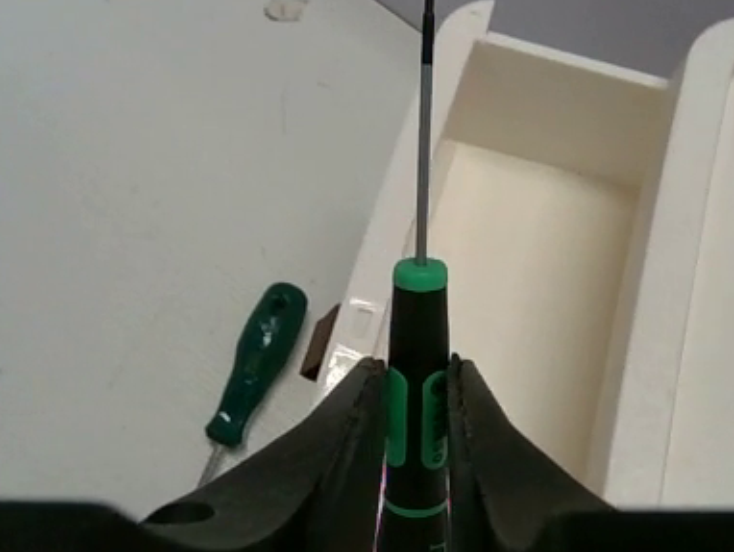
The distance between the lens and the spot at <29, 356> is 45 cm.
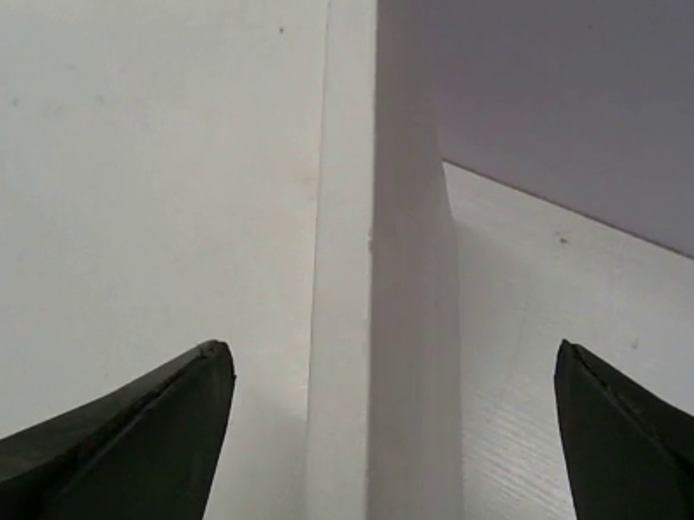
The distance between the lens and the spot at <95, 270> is 21 cm.
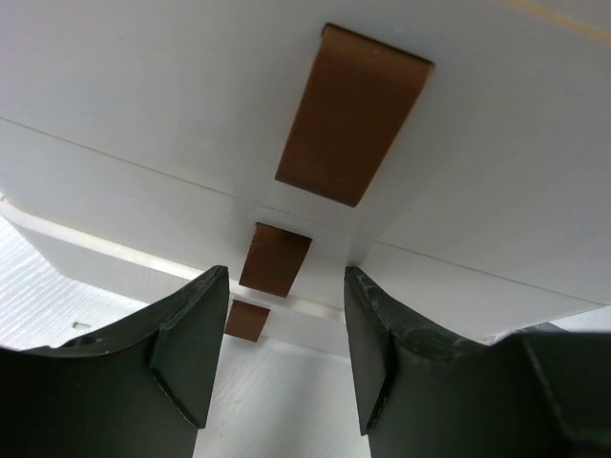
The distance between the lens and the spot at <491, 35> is 7 cm.
